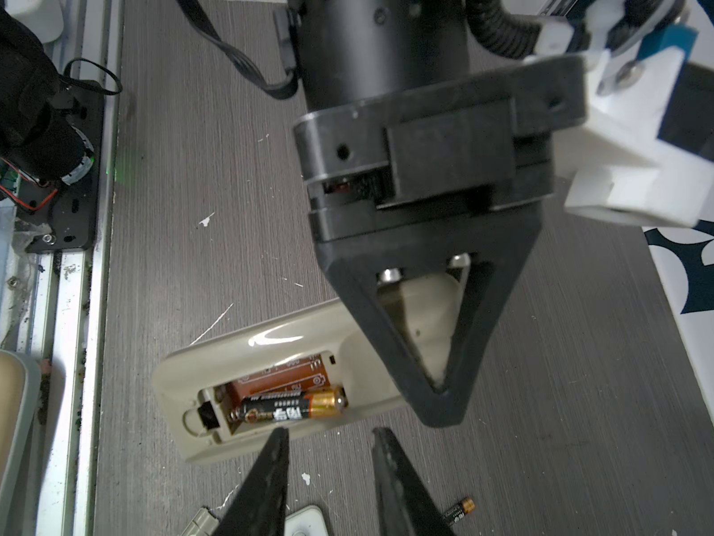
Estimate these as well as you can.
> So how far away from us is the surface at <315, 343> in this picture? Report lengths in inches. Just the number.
4.5
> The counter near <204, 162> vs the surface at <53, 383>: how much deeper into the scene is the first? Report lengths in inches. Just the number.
3.6
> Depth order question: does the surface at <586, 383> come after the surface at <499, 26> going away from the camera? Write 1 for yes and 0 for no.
1
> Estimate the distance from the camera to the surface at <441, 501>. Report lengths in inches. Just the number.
12.6
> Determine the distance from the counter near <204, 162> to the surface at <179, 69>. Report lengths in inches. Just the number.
5.4
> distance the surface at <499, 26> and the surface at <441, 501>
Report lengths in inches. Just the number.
14.7
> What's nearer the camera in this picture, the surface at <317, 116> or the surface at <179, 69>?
surface at <317, 116>
